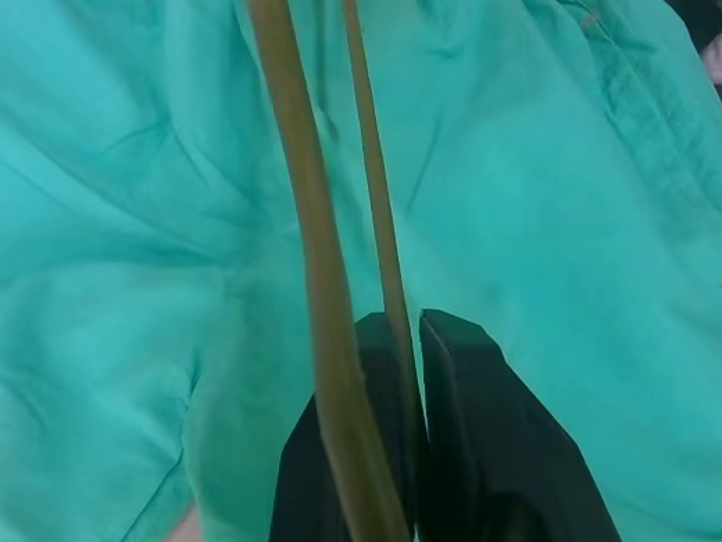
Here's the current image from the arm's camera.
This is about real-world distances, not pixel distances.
Could you work out the distance between the spot at (186,389) and the spot at (14,435)? Don't use digits.

Fifty-four millimetres.

Who's closer to the camera, the spot at (454,249) or the spot at (510,27)?

The spot at (454,249).

Please report the distance between the lens and the spot at (186,389). Don't use digits.

One hundred seventy-one millimetres.

Let me check the distance from the spot at (510,27) to the spot at (454,249). Don't use digits.

One hundred eight millimetres.

Which is farther out, the spot at (158,134) or the spot at (14,435)?

The spot at (158,134).

Depth estimate for the spot at (2,510), please. Don't use digits.

One hundred fifty-seven millimetres.

What's the distance to the spot at (476,252) from the camera position? Don't use digits.

One hundred eighty-eight millimetres.

